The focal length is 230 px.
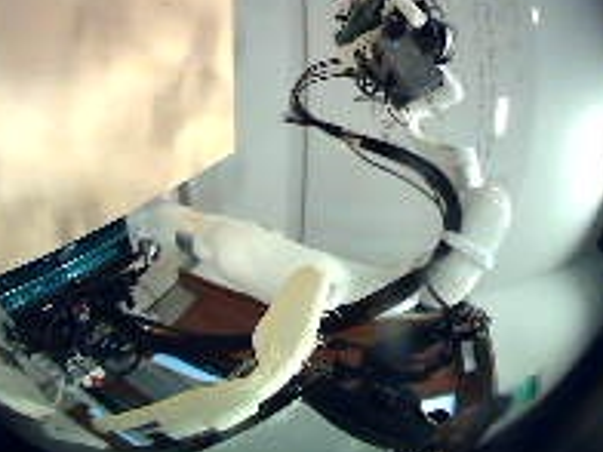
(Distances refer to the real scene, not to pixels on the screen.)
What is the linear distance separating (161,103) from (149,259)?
1.215 feet

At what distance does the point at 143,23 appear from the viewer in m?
0.256

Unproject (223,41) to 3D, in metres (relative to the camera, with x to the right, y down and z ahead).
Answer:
(-0.243, -0.553, 0.544)

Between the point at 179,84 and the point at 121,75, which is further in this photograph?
the point at 179,84

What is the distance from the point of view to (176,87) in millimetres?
427

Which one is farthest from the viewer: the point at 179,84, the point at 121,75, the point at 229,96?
the point at 229,96

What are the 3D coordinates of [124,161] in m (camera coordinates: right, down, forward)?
(-0.328, -0.084, 0.365)

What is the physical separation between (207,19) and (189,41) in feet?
0.410

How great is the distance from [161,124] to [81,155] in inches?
8.00

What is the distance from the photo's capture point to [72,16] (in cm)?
13.6

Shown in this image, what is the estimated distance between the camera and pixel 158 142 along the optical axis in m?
0.437

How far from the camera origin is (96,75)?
0.759 ft

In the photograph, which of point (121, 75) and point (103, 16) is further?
point (121, 75)

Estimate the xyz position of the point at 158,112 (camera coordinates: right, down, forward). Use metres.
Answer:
(-0.306, -0.211, 0.401)

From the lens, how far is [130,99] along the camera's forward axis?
319mm

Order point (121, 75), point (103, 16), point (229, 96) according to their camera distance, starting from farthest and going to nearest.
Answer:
point (229, 96) > point (121, 75) > point (103, 16)

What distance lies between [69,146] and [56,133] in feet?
0.097

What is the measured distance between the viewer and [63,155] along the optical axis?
9.46 inches

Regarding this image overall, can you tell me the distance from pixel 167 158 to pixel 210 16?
44.1cm

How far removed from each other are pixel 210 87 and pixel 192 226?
0.413 metres

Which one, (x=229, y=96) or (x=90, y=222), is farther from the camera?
(x=229, y=96)

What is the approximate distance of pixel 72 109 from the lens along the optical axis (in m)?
0.221

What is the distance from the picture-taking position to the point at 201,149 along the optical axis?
0.610m
